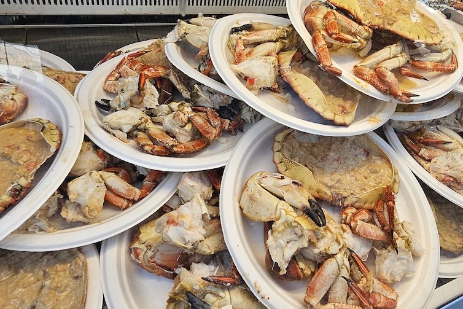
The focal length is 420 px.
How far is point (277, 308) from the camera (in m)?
0.388
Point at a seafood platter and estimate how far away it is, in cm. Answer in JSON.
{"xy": [315, 235], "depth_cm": 41.5}
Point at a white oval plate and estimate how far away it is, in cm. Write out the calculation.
Location: (295, 290)
Endpoints: (220, 193), (425, 303)
Apparent size = √((425 - 220)² + (303 - 193)²) = 233 px
Real size ≈ 23.8 cm
Distance from the camera = focal length · real size / apparent size = 420 · 23.8 / 233 = 42.9 cm
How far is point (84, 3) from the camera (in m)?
0.576
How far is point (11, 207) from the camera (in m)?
0.358
